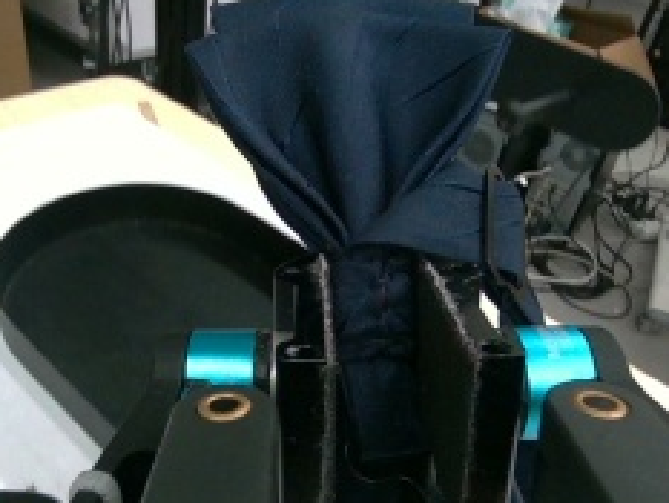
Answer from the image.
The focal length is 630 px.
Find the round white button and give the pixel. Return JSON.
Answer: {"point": null}
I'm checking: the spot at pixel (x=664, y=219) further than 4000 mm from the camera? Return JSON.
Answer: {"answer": false}
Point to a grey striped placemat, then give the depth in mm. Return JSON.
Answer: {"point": null, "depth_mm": null}
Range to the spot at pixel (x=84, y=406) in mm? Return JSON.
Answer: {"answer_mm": 258}
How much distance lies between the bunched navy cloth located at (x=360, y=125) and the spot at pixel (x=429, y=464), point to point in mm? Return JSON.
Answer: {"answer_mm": 48}
